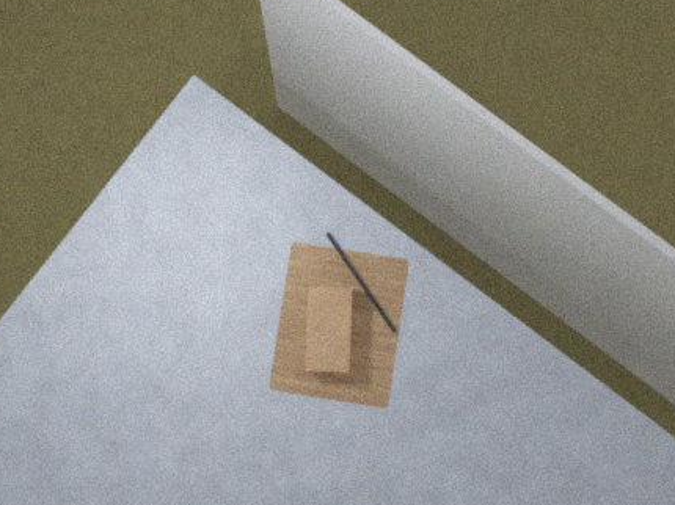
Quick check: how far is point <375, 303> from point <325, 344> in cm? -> 14.8
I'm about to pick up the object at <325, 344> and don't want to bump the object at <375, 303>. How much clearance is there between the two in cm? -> 2.2
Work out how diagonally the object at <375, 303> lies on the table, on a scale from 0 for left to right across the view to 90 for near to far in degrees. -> 56
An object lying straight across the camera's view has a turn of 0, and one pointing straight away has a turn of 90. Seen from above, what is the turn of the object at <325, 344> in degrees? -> 88
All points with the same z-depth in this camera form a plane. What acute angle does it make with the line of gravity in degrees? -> 85
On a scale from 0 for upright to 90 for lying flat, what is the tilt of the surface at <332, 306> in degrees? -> 90
